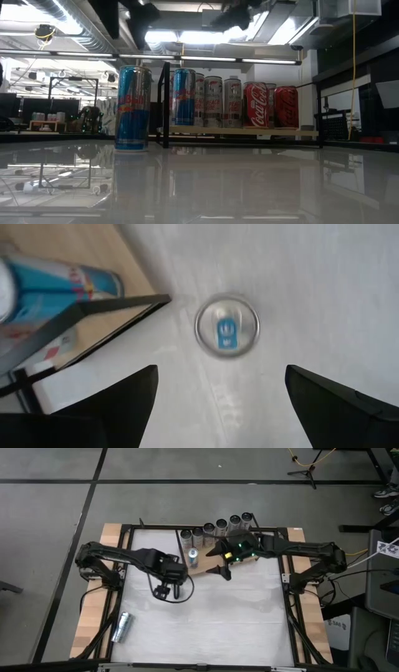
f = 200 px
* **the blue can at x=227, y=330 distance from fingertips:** 7 in
